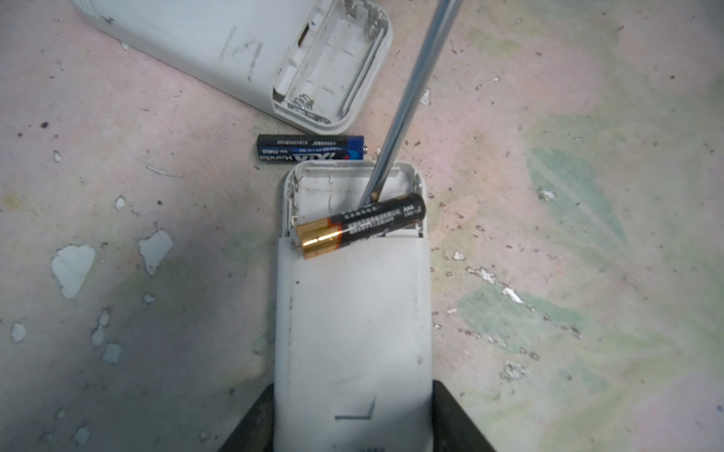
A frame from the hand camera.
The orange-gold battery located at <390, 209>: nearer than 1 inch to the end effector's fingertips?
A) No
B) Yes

A)

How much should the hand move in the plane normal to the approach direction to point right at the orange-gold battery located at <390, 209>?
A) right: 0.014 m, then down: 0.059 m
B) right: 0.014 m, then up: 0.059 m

B)

